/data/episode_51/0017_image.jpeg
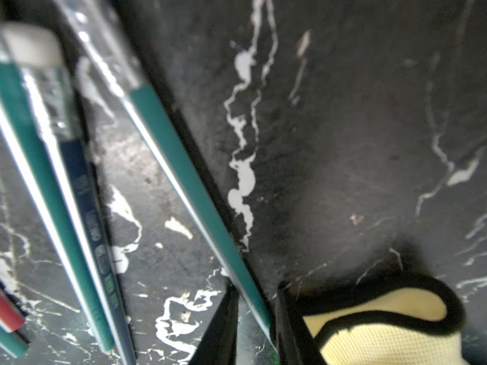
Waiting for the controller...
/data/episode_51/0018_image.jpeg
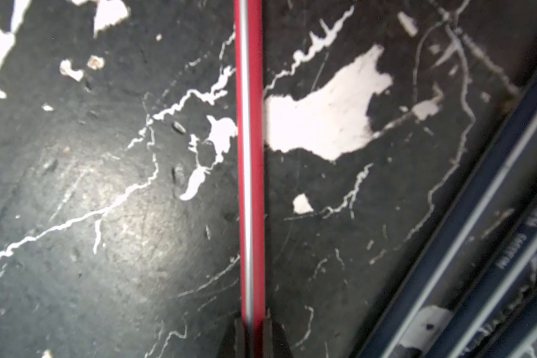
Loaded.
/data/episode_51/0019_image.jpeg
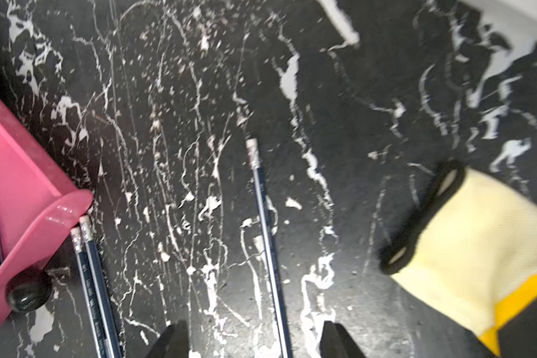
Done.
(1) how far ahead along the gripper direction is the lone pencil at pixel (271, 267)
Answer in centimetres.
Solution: 9.6
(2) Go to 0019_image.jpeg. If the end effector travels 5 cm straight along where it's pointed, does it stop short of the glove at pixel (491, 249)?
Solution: Yes.
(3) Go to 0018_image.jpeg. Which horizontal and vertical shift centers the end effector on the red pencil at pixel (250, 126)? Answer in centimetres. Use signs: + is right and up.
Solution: -0.2, +6.0
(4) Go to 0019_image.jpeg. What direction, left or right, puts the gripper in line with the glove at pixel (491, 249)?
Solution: right
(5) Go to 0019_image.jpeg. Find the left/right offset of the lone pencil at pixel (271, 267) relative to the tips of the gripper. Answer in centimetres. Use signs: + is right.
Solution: +0.9
